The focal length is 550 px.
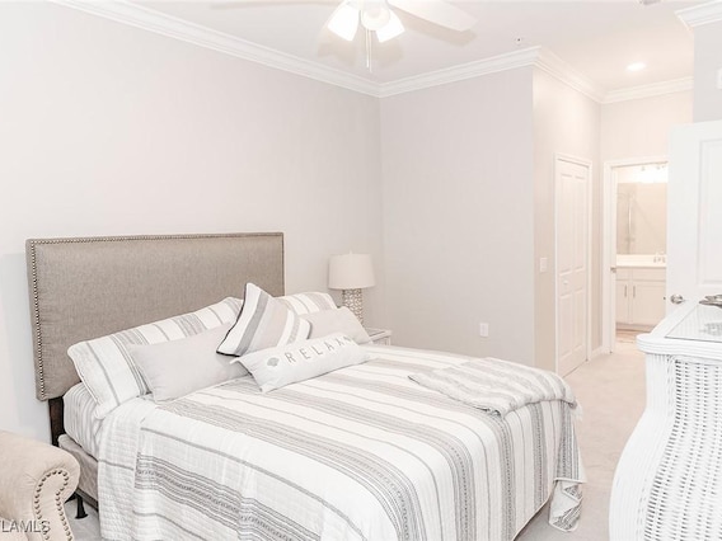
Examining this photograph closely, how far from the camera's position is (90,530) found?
99.8 inches

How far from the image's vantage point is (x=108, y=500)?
2.29 m

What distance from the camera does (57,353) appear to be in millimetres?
2666

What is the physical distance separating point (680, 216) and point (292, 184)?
2.57m

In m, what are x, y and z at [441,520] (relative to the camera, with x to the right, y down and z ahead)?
(0.26, 0.80, 1.75)

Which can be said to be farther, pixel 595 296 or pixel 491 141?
pixel 595 296

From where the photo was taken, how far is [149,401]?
2416mm

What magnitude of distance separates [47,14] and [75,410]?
197cm

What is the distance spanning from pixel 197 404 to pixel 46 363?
89 centimetres

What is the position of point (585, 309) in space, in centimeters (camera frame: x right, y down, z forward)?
(219, 38, 529)

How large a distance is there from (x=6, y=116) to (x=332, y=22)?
164cm

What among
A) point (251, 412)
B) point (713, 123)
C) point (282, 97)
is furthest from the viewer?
point (282, 97)

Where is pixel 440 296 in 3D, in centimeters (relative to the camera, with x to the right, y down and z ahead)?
(68, 22, 467)

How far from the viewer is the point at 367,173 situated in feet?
15.7

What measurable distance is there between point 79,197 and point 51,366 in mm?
885

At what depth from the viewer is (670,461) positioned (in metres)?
1.23

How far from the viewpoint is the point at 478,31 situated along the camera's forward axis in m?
3.56

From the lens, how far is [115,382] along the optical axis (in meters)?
2.46

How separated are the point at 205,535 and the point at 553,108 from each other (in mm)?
3951

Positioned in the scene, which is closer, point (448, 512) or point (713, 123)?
point (448, 512)

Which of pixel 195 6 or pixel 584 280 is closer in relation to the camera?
pixel 195 6

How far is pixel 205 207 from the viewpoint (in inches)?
137

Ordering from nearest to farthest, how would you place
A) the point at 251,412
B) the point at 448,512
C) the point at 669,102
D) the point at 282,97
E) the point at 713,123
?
1. the point at 448,512
2. the point at 251,412
3. the point at 713,123
4. the point at 282,97
5. the point at 669,102
